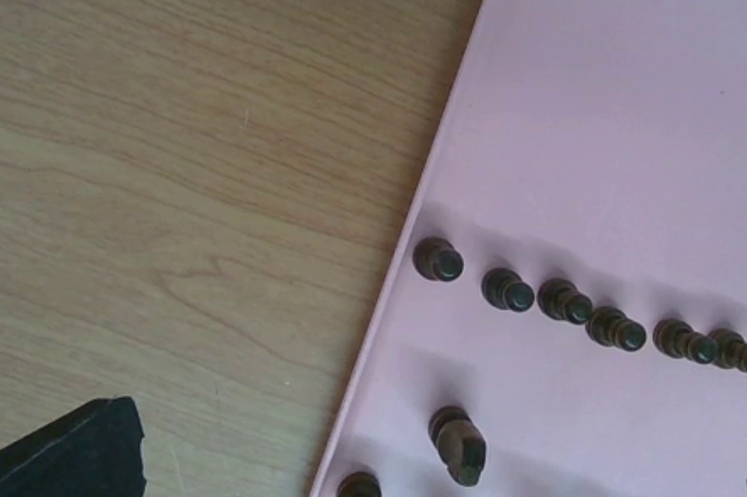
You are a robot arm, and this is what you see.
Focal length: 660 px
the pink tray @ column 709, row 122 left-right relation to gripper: right
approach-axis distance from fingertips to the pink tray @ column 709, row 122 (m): 0.188
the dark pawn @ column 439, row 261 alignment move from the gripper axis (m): 0.003 left and 0.043 down
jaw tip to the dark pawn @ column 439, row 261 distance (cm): 13.2
